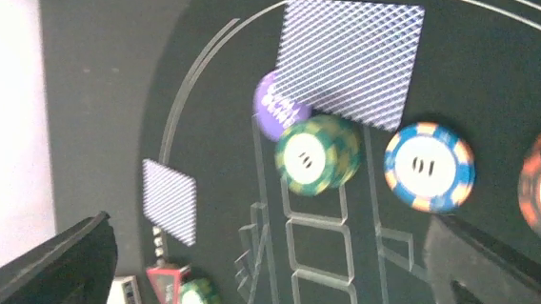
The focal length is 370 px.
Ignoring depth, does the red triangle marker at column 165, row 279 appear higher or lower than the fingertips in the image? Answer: lower
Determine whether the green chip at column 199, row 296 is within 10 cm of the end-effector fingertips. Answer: no
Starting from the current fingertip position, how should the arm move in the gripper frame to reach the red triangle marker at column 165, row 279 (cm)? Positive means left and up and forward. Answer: [9.5, -23.0, 17.0]
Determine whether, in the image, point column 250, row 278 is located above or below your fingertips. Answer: below
